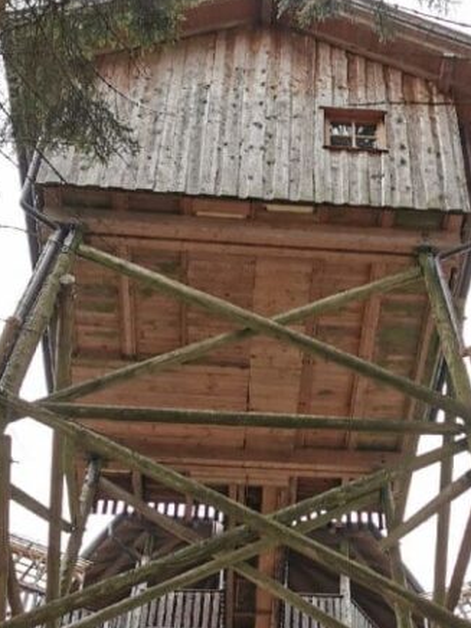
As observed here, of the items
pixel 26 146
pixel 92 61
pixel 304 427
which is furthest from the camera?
pixel 92 61

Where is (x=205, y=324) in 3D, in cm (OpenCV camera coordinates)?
(-25, 10, 829)

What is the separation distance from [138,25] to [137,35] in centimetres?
16

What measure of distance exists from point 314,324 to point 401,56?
10.1ft

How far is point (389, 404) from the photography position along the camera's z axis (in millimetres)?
8857

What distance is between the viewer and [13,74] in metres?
7.55

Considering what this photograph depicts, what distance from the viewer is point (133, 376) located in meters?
6.30

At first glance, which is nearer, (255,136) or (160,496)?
(255,136)

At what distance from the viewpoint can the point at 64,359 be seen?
24.8 feet

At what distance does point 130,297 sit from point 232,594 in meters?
4.52

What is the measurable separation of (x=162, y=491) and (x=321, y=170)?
4663 millimetres

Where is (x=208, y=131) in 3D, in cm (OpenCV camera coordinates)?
(-22, -155, 850)

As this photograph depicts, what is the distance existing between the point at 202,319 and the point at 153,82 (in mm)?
2397

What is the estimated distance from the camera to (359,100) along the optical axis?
30.3 feet

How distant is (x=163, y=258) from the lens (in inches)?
313

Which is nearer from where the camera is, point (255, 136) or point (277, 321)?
point (277, 321)

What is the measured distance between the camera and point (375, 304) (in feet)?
26.5

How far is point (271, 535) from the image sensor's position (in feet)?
17.2

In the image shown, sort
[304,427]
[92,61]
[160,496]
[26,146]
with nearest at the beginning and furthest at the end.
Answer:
[304,427], [26,146], [92,61], [160,496]

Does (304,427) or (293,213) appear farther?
(293,213)

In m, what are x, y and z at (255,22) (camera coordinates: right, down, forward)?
(0.22, -2.90, 9.98)

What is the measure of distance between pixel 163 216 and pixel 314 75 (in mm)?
2692

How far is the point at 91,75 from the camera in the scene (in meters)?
7.55
